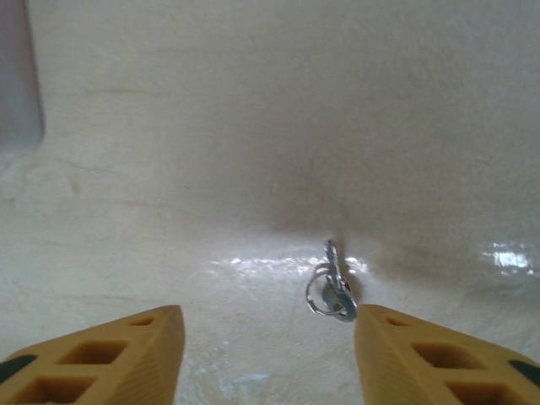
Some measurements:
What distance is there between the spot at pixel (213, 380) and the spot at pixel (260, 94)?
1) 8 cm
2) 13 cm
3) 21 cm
2
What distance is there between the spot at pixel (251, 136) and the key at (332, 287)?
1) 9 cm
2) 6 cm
2
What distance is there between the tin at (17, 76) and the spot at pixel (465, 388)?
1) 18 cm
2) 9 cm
1
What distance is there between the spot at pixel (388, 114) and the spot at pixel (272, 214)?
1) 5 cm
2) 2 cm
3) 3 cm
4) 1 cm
1
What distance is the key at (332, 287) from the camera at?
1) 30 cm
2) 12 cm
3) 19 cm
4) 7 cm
2
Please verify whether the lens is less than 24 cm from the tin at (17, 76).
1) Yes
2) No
1
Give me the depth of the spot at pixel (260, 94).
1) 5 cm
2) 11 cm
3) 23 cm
2
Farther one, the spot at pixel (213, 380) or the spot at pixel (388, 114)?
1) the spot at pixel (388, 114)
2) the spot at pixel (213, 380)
2
